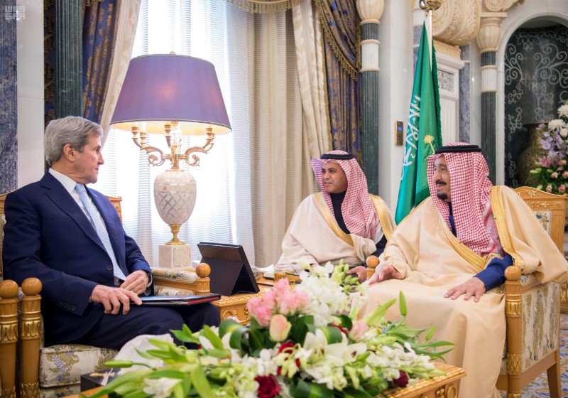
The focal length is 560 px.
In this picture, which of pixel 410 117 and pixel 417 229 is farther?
pixel 410 117

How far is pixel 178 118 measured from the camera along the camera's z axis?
9.64 feet

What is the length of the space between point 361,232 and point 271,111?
1.62 meters

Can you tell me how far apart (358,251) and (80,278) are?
1.88m

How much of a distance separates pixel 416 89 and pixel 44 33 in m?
2.87

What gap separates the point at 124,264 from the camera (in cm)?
268

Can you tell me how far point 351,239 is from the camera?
12.1 ft

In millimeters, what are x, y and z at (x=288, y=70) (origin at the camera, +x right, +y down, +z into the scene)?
(42, -1155, 5039)

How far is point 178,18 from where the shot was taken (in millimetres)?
4285

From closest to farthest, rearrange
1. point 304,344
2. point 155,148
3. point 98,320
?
point 304,344, point 98,320, point 155,148

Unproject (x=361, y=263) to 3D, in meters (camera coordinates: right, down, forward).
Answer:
(0.51, 0.42, 3.70)

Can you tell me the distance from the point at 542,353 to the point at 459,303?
2.10 feet

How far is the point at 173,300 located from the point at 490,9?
577 centimetres

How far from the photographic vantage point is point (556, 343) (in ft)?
9.84

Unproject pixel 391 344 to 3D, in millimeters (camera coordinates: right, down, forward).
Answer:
(290, 392, 1509)

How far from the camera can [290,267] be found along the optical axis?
3.57 m

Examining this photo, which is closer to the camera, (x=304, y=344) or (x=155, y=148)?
(x=304, y=344)

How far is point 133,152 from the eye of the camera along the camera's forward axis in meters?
4.06

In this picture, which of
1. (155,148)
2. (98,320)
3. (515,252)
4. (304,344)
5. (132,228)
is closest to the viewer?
(304,344)

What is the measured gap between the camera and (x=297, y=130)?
501 centimetres

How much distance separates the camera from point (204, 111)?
9.94ft

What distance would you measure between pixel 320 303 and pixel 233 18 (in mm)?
3799

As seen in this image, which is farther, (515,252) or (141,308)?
(515,252)
